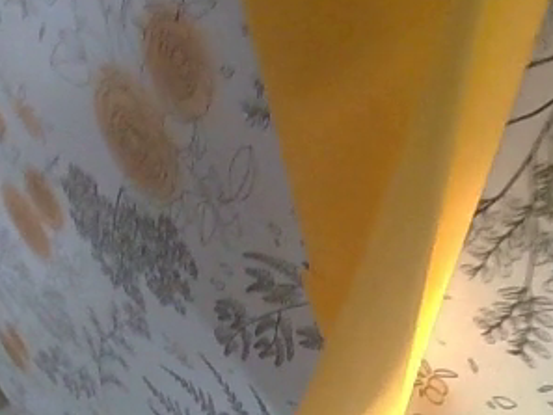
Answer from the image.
Q1. Not the pixel distance, the real one: how far is the spot at 157,162 from the spot at 477,337 (cm)?
A1. 11

Q2. Distance of the spot at 282,214 from the lens (cm)?
A2. 18

Q3. What's the camera's distance to the spot at 157,162 (cm)?
A3. 21

Q4. Compare the spot at 179,201 with the spot at 352,397: which one is closer to the camera?
A4. spot at 352,397

Q5. Along the viewing direction, how far away is the spot at 250,190 (cm)?
A5. 18

Q6. the camera and the spot at 477,337 more than 9 cm apart? Write 1 for yes and 0 for no.
A6. 1

Q7. What's the distance from my viewpoint to the spot at 121,121 (cm)?
A7. 22

